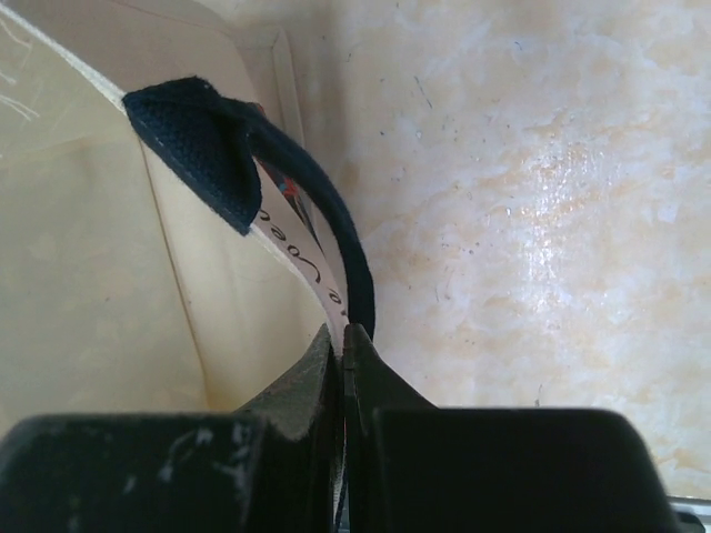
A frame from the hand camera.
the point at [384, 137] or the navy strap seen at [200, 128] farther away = the point at [384, 137]
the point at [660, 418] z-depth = 339 mm
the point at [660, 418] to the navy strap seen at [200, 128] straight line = 392 mm
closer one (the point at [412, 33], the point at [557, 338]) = the point at [412, 33]
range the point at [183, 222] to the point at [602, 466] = 368 mm
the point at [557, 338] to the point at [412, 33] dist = 245 mm
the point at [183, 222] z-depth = 359 mm
